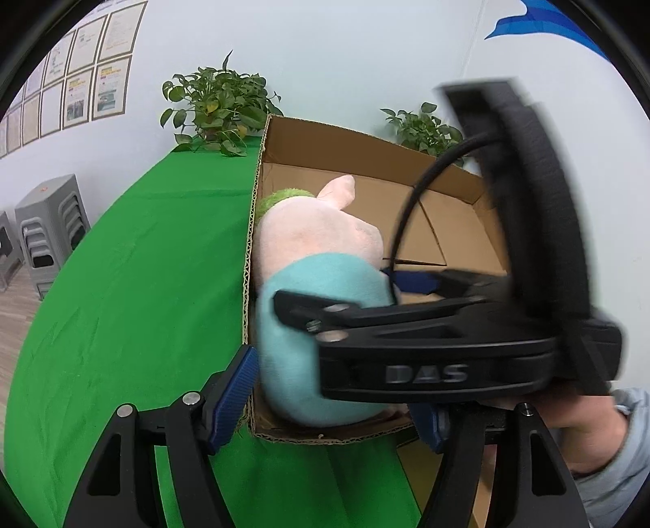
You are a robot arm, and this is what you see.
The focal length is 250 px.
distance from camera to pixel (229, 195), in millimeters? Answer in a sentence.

From the viewpoint of this photo, pixel (229, 195) is 483 mm away.

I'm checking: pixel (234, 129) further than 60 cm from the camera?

Yes.

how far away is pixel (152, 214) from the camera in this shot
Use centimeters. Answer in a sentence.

Along the camera's viewing axis, pixel (152, 214) is 38.0 cm out.

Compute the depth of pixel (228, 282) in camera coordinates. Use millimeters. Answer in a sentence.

From where the picture was taken, pixel (228, 282) is about 302 mm away.

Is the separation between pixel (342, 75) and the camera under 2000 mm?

Yes.

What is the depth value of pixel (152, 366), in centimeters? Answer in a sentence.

In this image, the depth of pixel (152, 366) is roughly 19.1 cm.

